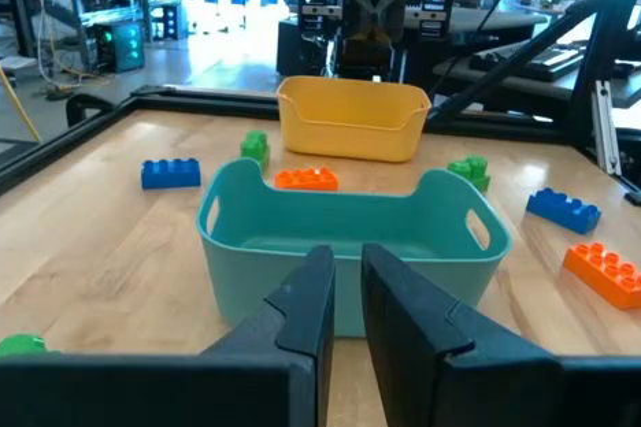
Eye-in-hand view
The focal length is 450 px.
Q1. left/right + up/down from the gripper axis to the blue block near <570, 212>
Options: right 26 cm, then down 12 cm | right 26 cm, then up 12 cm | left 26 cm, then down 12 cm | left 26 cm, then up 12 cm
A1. right 26 cm, then down 12 cm

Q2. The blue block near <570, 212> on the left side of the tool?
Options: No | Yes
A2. No

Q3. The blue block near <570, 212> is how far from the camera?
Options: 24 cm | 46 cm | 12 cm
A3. 46 cm

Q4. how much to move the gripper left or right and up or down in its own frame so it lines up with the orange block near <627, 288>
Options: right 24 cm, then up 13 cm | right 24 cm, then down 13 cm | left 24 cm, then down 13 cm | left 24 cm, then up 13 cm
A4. right 24 cm, then down 13 cm

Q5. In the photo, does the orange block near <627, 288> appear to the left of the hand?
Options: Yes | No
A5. No

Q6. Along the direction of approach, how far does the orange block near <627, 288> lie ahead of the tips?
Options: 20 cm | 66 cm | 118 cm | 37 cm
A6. 20 cm

